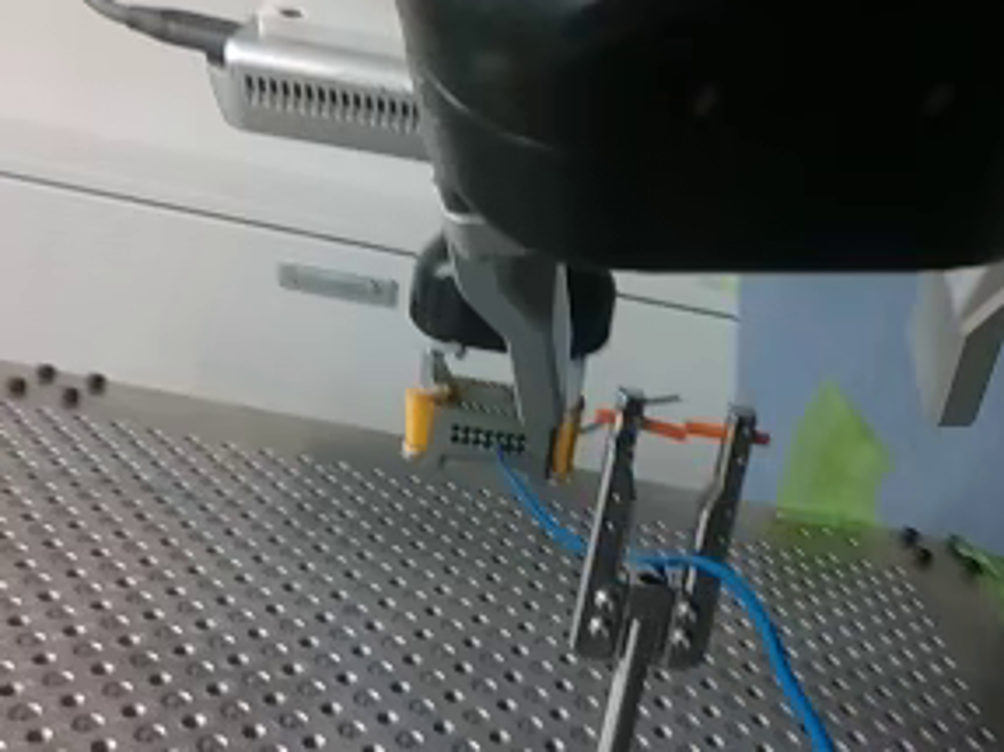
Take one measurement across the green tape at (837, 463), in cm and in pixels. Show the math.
Physical span ≈ 6.7 cm
Opposite edges: (791, 442), (889, 469)
Span in pixels = √((889 - 791)² + (469 - 442)²) = 102 px
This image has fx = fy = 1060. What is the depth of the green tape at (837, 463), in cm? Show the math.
Distance = focal length × physical span / span in pixels = 1060 × 6.7 / 102 = 69.6 cm
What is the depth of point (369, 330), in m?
1.100
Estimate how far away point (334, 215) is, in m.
1.089
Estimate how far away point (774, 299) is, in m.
1.073
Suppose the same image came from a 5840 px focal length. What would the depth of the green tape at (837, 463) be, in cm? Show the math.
Distance = focal length × physical span / span in pixels = 5840 × 6.7 / 102 = 383.6 cm
